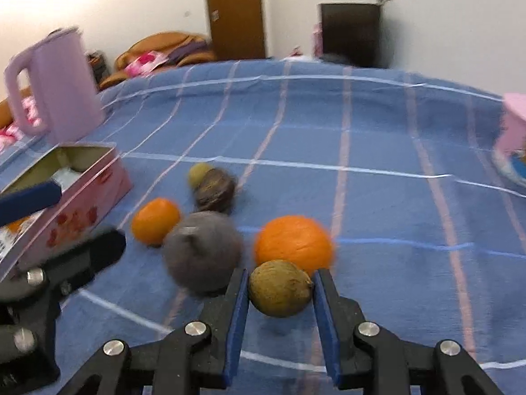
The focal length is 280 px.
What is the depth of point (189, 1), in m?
3.074
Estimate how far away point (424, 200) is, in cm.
21.1
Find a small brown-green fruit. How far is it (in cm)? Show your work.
Position in the image: (279, 289)
Edge pixels: (248, 288), (312, 288)
Size in the image = 312 - 248 = 64 px
Real size ≈ 2.6 cm
Distance from the camera = focal length × real size / size in the image = 280 × 2.6 / 64 = 11.4 cm
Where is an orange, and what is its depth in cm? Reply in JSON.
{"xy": [299, 240], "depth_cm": 14.9}
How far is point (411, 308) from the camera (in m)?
0.140
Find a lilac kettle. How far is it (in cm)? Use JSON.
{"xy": [62, 83], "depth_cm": 33.9}
